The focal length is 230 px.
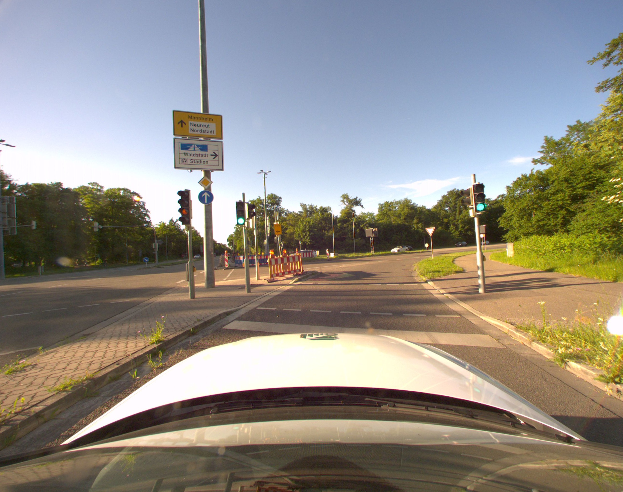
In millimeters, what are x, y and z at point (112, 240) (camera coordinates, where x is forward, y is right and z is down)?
(58563, -51027, -1014)

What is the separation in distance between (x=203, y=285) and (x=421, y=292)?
29.1 feet

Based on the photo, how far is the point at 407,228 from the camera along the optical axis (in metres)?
74.6

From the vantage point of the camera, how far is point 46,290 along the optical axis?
1144 centimetres

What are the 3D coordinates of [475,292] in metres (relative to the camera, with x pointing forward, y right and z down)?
(6.93, 4.75, 1.41)

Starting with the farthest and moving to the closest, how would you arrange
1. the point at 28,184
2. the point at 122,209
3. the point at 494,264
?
the point at 122,209
the point at 28,184
the point at 494,264

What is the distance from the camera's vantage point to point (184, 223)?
7.27 metres

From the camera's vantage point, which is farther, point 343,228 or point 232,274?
point 343,228

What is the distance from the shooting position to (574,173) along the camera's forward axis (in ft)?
66.9

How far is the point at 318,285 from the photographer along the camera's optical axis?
9.21 m

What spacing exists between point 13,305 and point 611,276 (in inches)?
731

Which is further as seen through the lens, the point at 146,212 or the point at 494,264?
the point at 146,212

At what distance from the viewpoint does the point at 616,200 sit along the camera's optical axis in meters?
9.73

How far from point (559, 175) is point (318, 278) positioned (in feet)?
78.9

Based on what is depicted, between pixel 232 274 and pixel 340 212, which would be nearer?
pixel 232 274

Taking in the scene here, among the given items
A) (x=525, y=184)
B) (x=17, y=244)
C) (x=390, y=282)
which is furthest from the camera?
(x=17, y=244)

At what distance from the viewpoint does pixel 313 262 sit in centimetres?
2433

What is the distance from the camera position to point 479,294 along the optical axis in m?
6.64

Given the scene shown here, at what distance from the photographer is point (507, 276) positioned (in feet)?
29.5

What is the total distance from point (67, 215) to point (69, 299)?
56.3 metres

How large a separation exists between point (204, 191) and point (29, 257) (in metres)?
48.9

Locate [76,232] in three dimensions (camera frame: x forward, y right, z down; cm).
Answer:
(4853, -4992, -246)

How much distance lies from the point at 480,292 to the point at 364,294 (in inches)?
132
